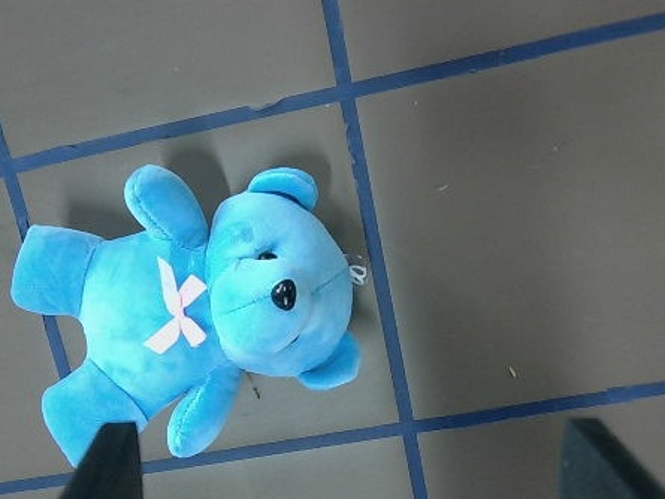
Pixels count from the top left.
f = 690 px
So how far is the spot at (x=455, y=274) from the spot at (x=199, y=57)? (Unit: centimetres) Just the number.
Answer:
21.9
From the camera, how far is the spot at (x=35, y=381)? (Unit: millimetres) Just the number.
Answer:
484
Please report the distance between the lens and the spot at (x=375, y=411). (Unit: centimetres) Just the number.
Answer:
47.5
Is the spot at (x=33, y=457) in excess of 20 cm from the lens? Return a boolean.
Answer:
true
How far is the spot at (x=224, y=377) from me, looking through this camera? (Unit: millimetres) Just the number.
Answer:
432
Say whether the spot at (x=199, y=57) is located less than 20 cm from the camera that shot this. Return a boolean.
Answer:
false
